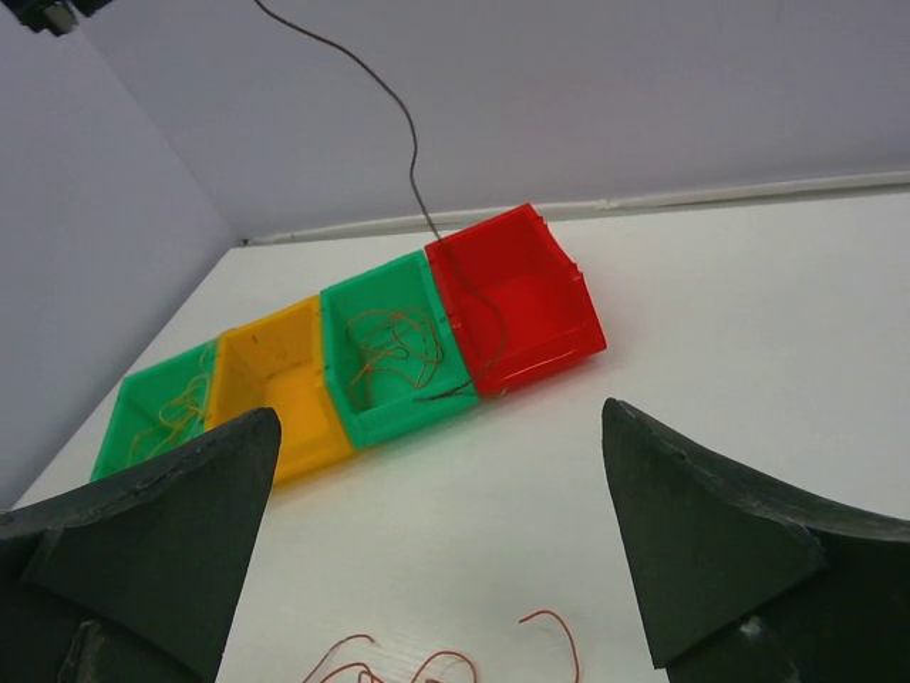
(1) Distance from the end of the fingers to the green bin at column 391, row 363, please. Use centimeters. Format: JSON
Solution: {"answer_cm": 44.7}
